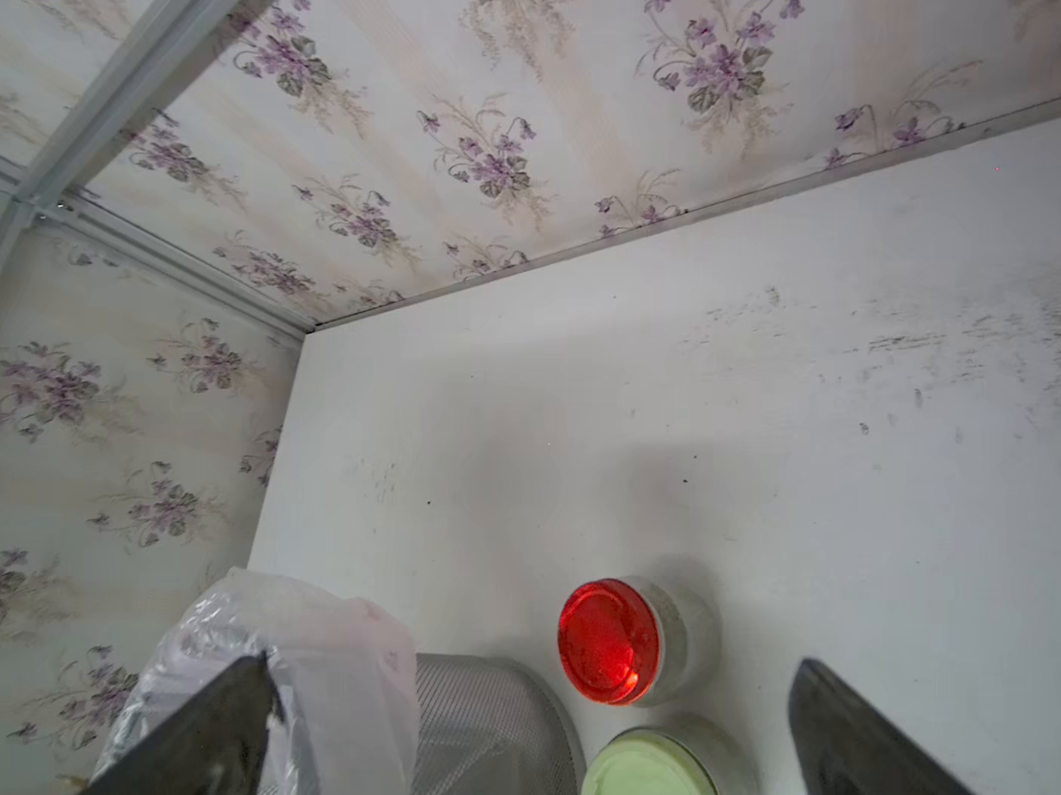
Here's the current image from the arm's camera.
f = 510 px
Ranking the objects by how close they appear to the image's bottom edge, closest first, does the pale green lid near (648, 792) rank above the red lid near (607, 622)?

Yes.

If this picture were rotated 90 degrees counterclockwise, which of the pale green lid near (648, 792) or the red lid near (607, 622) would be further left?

The red lid.

